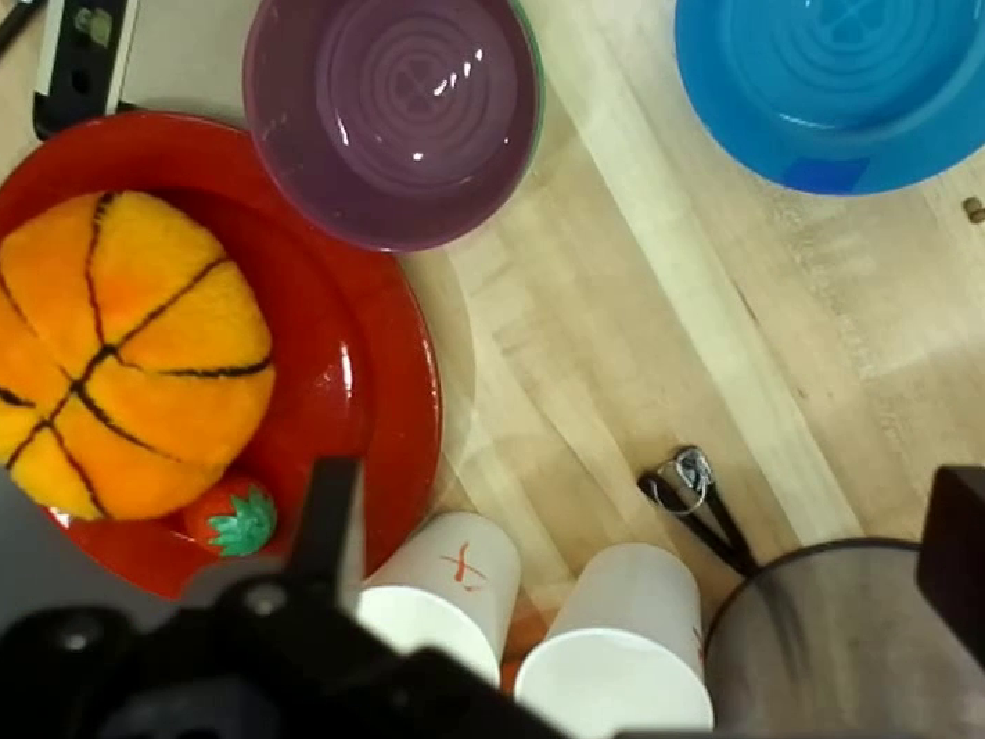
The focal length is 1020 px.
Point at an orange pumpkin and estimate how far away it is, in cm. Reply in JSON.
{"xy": [112, 358], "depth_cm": 41.5}
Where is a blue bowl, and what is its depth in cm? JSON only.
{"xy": [854, 20], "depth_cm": 37.5}
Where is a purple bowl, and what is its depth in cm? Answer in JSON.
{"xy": [394, 86], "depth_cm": 43.0}
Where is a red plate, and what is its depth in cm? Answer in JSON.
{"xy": [367, 373], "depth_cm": 48.9}
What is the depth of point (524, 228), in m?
0.445
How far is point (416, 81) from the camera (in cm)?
42.7
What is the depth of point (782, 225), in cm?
41.2
